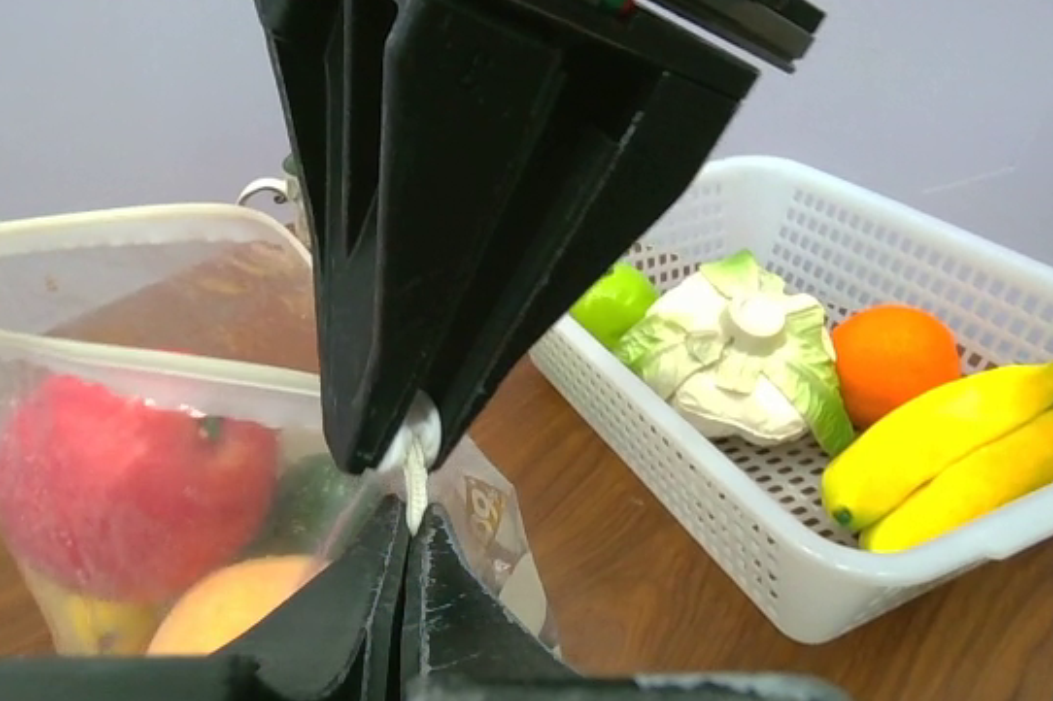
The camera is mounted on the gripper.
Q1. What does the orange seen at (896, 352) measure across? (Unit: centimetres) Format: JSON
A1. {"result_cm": 6.7}

